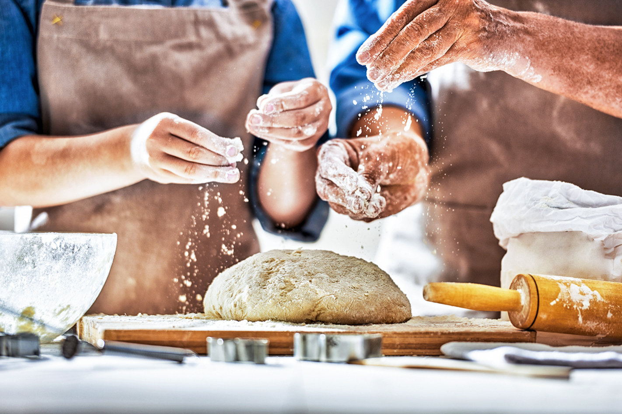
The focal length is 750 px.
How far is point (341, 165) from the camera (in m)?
0.959
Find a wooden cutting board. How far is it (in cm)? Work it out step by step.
Position in the image: (283, 332)
Endpoints: (78, 329), (535, 335)
Span in pixels = √((535 − 78)² + (335 − 329)²) = 457 px
Real span ≈ 43.6 cm
Depth = focal length × real span ÷ span in pixels = 750 × 43.6 ÷ 457 = 71.6 cm
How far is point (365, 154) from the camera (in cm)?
99.7
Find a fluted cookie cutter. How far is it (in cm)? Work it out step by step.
Position in the image: (337, 347)
Endpoints: (293, 347), (382, 346)
Span in pixels = √((382 − 293)² + (347 − 346)²) = 89 px
Real span ≈ 7.5 cm
Depth = focal length × real span ÷ span in pixels = 750 × 7.5 ÷ 89 = 63.2 cm
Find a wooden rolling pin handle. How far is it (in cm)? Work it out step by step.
Position in the image: (473, 296)
Endpoints: (424, 291), (522, 302)
Span in pixels = √((522 − 424)² + (302 − 291)²) = 99 px
Real span ≈ 9.6 cm
Depth = focal length × real span ÷ span in pixels = 750 × 9.6 ÷ 99 = 72.7 cm
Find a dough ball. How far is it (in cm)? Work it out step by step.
Position in the image: (306, 291)
Endpoints: (209, 287), (405, 294)
Span in pixels = √((405 − 209)² + (294 − 287)²) = 196 px
Real span ≈ 20.6 cm
Depth = focal length × real span ÷ span in pixels = 750 × 20.6 ÷ 196 = 78.8 cm
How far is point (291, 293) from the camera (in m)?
0.771
